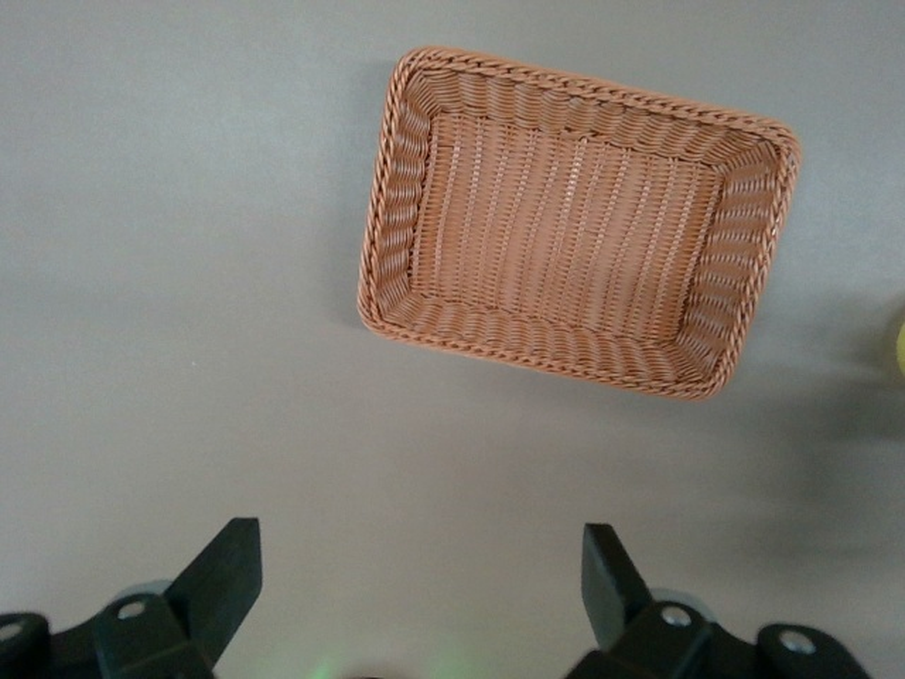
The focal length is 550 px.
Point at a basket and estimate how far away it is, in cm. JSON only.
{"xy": [570, 225], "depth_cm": 52.2}
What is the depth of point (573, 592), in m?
0.62
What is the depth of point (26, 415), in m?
0.59
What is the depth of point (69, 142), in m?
0.52
